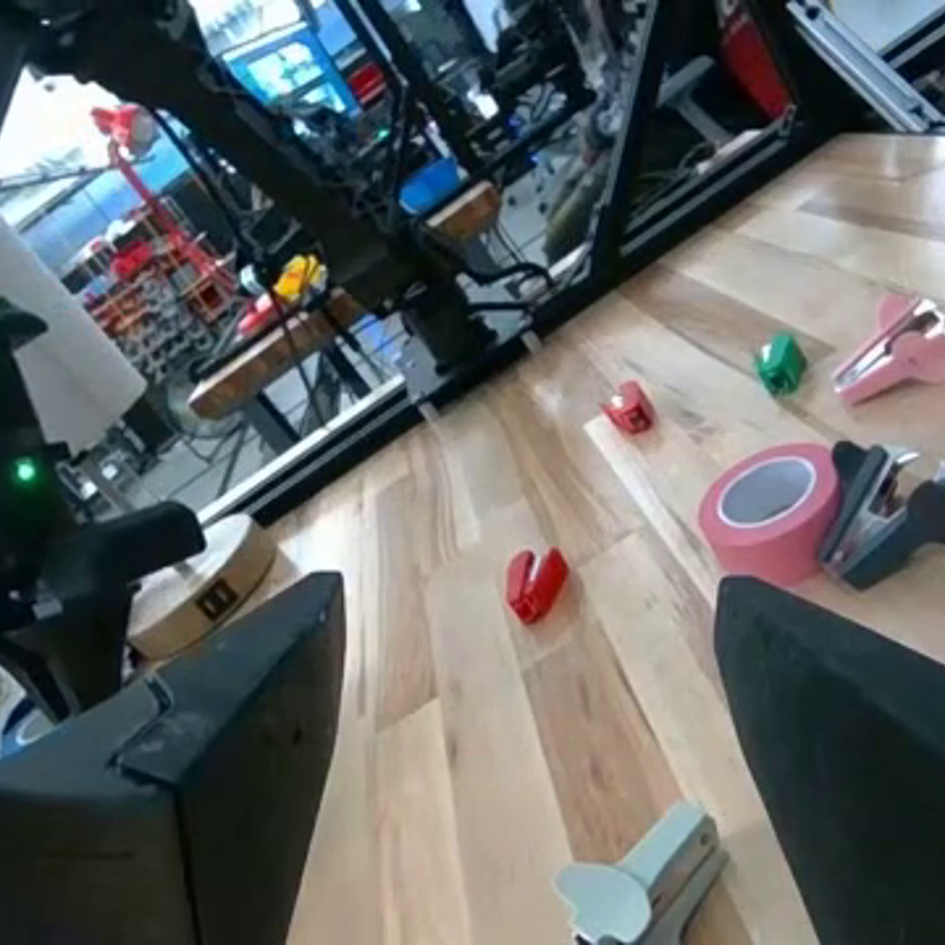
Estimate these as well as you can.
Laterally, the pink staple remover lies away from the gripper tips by 0.189 metres to the right.
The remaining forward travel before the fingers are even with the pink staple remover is 0.280 metres.
